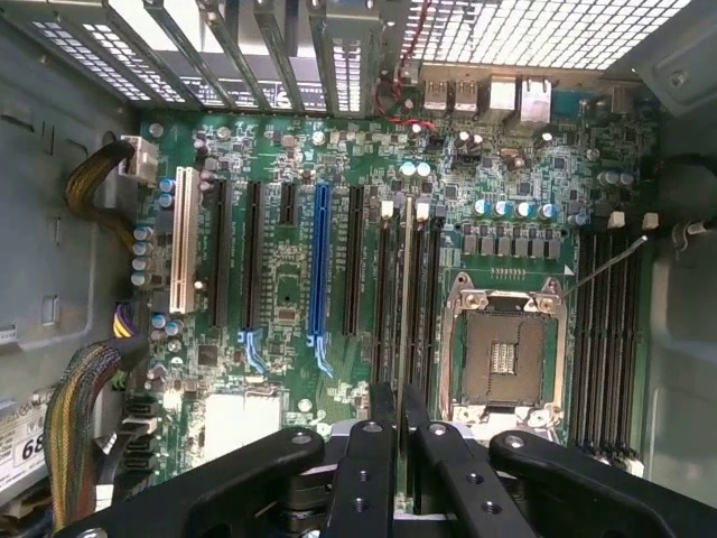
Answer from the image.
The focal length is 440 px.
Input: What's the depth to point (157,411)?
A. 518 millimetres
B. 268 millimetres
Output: B
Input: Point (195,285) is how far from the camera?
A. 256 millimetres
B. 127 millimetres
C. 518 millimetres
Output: A
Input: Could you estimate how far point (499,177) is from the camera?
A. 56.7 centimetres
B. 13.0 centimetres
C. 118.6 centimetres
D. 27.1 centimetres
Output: D
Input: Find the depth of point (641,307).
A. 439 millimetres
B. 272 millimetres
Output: B
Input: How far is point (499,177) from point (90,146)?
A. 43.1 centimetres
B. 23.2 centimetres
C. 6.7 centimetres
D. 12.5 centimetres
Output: B
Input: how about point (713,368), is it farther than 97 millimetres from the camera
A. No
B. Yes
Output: B
